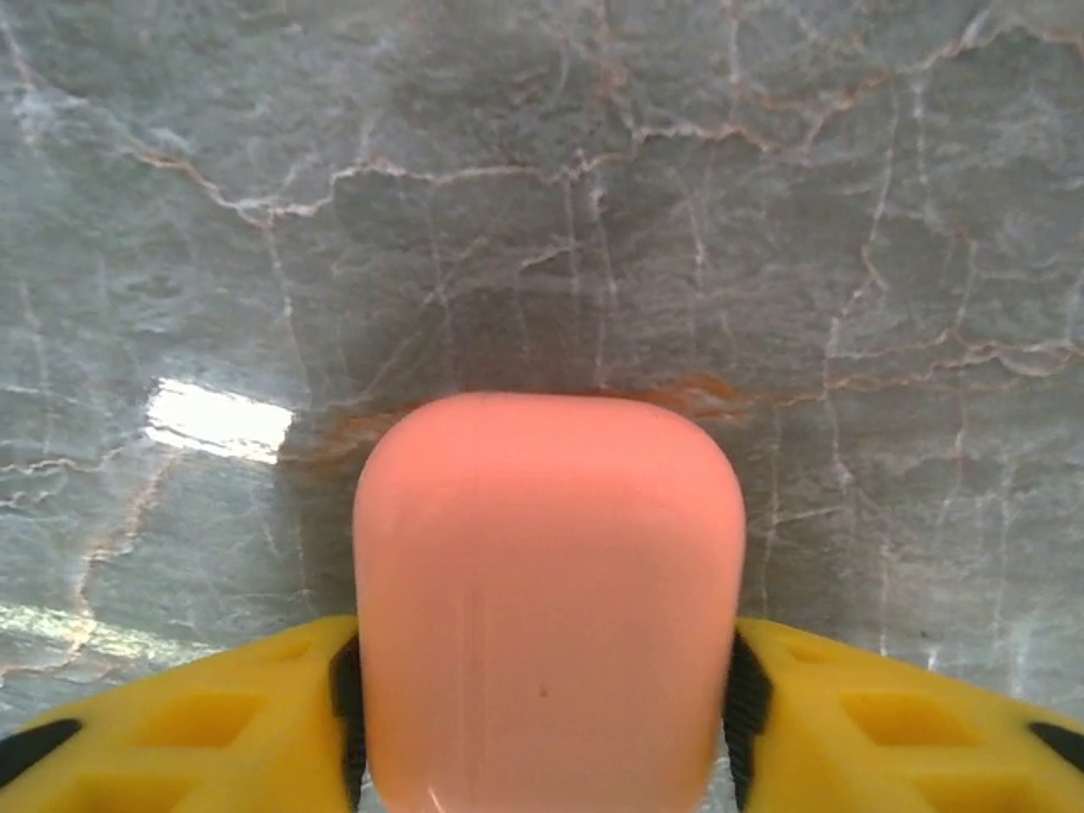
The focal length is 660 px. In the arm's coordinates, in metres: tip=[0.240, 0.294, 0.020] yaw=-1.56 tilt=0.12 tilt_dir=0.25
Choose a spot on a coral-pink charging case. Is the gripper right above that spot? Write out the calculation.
Coral-pink charging case: at (549, 597)
Going straight down, the gripper lands at: (551, 650)
Gap right in the image ≈ 0.000 m
Gap up in the image ≈ 0.019 m
Image right, in the arm's axes = (cos(yaw), sin(yaw)) = (cos(-1.56), sin(-1.56)) = (0.011, -1.000)
Image up, in the arm's axes = (-sin(yaw), cos(yaw)) = (1.000, 0.011)
Move = gap right * image right + gap up * image up = 0.000 * (0.011, -1.000) + 0.019 * (1.000, 0.011) = (0.019, 0.000) m
New position = tip + move = (0.240, 0.294) + (0.019, 0.000) = (0.259, 0.294) m
Length of the move = sqrt(0.019^2 + 0.000^2) = 0.019 m
Lined up (within 0.02 m)? 0.019 < 0.02, so yes
